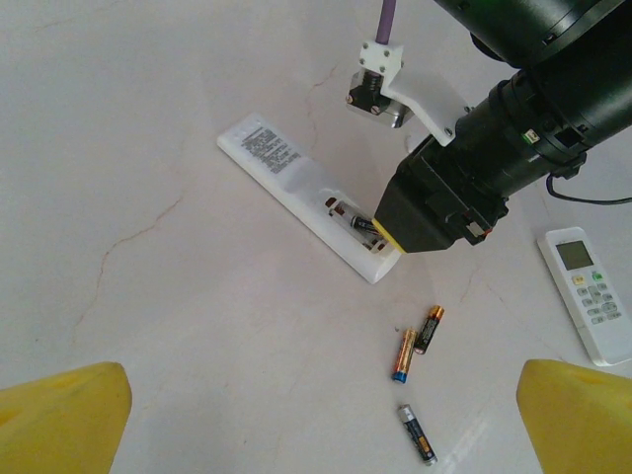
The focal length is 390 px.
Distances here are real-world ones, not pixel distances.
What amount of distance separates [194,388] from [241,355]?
0.04 meters

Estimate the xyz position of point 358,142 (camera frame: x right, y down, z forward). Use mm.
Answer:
(42, -92, 382)

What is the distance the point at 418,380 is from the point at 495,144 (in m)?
0.19

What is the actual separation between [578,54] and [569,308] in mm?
268

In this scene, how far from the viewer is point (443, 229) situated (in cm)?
25.3

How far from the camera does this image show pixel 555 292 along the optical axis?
371 mm

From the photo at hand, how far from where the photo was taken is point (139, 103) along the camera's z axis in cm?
33.5

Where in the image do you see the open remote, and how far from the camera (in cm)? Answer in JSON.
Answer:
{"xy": [281, 173], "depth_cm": 32.3}

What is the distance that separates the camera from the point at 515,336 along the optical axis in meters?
0.34

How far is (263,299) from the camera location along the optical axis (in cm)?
29.5

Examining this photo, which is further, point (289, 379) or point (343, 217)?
point (343, 217)

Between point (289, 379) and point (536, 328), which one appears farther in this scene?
point (536, 328)

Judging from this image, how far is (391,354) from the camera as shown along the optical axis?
0.30m

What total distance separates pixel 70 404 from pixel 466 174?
0.21 m

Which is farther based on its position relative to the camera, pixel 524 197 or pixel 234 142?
pixel 524 197

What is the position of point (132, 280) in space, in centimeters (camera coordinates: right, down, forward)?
(-13.1, 3.2, 27.6)

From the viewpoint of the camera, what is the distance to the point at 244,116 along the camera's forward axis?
0.36 metres

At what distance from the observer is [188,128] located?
338 mm
